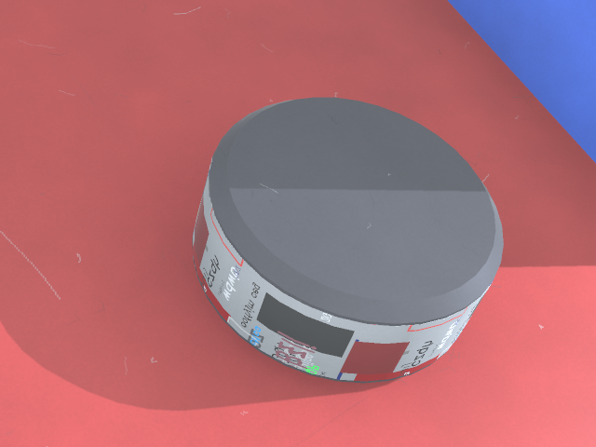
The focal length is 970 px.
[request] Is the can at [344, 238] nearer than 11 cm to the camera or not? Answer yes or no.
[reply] no
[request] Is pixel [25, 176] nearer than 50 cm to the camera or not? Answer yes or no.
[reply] yes
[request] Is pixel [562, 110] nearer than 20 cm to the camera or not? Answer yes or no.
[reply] no
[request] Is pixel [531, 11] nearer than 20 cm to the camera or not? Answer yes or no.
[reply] no
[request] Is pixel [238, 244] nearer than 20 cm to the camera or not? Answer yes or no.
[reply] no
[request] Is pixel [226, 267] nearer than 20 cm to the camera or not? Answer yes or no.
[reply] no
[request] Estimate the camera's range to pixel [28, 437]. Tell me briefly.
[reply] The camera is 23.2 cm from pixel [28, 437].
